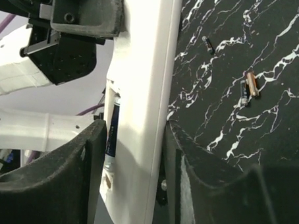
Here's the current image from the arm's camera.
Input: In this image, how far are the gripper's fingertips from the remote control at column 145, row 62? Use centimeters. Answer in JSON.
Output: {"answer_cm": 4.0}
